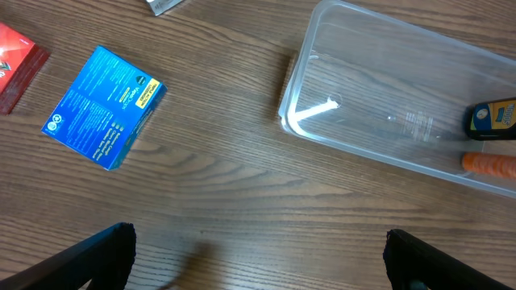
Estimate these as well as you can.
### Scanning sideways across the image, starting from which edge, right or left, would the blue box @ (x=114, y=96) turn up sooner?
left

### If the blue box @ (x=114, y=96) gets towed away from the middle of the image, which side goes first, left or right?
left

